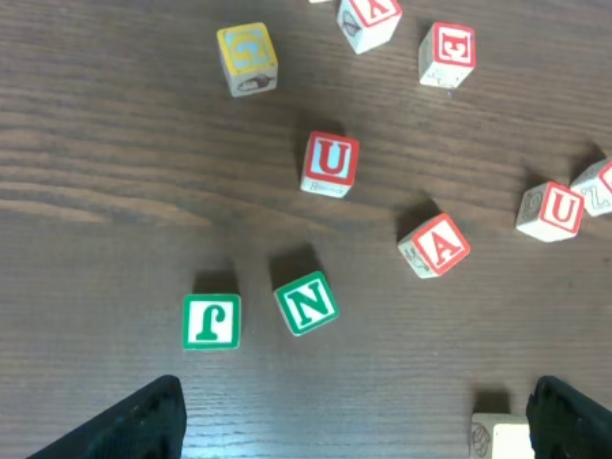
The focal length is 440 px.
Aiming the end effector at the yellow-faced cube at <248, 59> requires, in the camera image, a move up.
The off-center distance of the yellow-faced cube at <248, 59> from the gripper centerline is 6.3 cm left.
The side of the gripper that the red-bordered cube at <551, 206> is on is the right.
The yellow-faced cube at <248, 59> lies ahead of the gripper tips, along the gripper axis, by 21.7 cm.
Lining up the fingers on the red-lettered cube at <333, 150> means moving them 1.2 cm left and 0.6 cm up.
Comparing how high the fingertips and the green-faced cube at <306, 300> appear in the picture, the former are lower.
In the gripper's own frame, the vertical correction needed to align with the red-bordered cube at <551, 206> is 3.5 cm down.
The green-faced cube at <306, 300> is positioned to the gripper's left.
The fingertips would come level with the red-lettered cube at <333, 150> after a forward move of 19.7 cm.
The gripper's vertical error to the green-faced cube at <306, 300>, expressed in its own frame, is 6.8 cm down.
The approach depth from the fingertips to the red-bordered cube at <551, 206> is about 20.8 cm.
